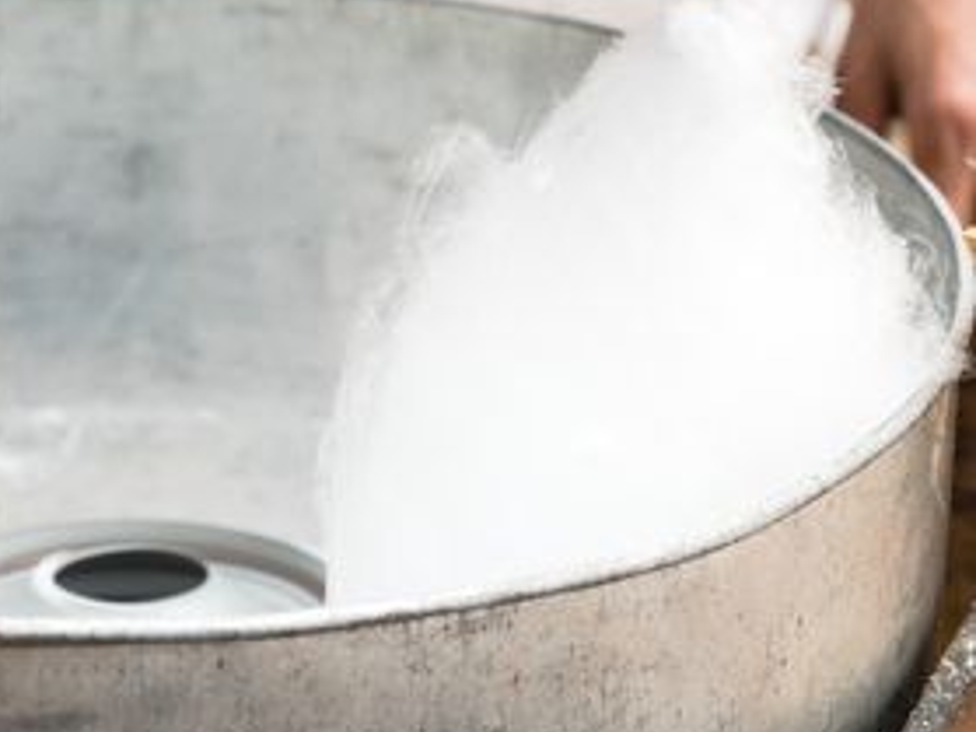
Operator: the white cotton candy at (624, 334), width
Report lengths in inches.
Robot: 9 in
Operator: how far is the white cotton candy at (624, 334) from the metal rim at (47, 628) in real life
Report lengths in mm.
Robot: 292 mm
